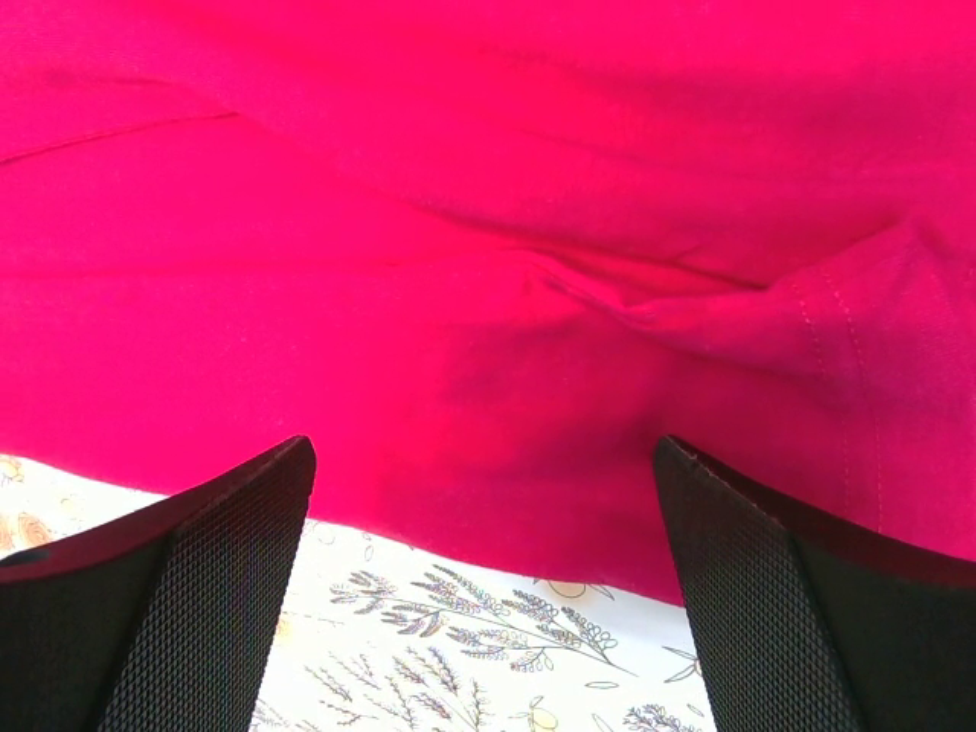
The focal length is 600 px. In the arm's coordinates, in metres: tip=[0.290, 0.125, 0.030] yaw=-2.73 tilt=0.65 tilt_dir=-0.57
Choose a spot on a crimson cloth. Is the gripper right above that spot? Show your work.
Crimson cloth: at (493, 244)
Going straight down, the gripper lands at: (509, 422)
Error right in the picture ≈ -0.005 m
Error up in the picture ≈ 0.048 m
Picture right, in the arm's axes = (cos(yaw), sin(yaw)) = (cos(-2.73), sin(-2.73)) = (-0.916, -0.400)
Picture up, in the arm's axes = (-sin(yaw), cos(yaw)) = (0.400, -0.916)
Move = error right × picture right + error up × picture up = -0.005 × (-0.916, -0.400) + 0.048 × (0.400, -0.916) = (0.024, -0.042) m
Goal = tip + move = (0.290, 0.125) + (0.024, -0.042) = (0.314, 0.083) m
Distance to move = √(0.024² + (-0.042)²) = 0.048 m
Lined up (within 0.02 m)? 0.048 ≥ 0.02, so no
